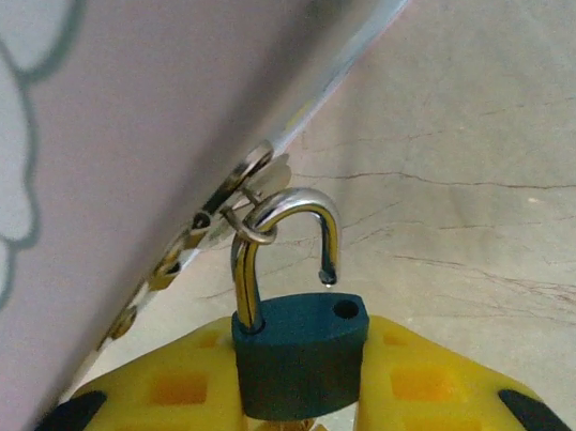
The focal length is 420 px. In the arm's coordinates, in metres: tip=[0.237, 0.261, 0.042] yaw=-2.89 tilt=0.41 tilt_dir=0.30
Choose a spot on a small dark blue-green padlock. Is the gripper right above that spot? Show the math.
Small dark blue-green padlock: pixel (299, 351)
Spot straight below the gripper: (342, 262)
Error right in the picture ≈ 0.006 m, ignoring height (the point only appears left of the landing spot because of the viewpoint)
Error up in the picture ≈ 0.015 m, ignoring height (the point only appears below the landing spot because of the viewpoint)
Picture right, in the arm's axes = (cos(yaw), sin(yaw)) = (cos(-2.89), sin(-2.89)) = (-0.969, -0.249)
Picture up, in the arm's axes = (-sin(yaw), cos(yaw)) = (0.249, -0.969)
Move = error right × picture right + error up × picture up = 0.006 × (-0.969, -0.249) + 0.015 × (0.249, -0.969) = (-0.002, -0.016) m
Target = tip + move = (0.237, 0.261) + (-0.002, -0.016) = (0.235, 0.245) m
Length of the move = √((-0.002)² + (-0.016)²) = 0.016 m
Lined up (within 0.02 m)? 0.016 < 0.02, so yes
